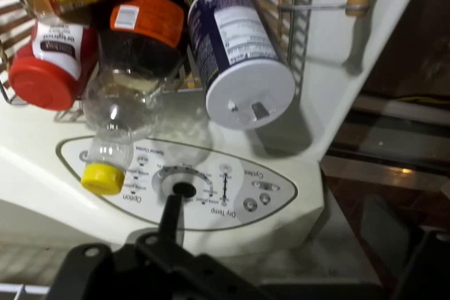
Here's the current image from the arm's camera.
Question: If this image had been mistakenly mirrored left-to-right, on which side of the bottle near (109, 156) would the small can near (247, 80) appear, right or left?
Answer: left

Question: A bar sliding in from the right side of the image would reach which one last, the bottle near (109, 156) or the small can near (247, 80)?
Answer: the bottle

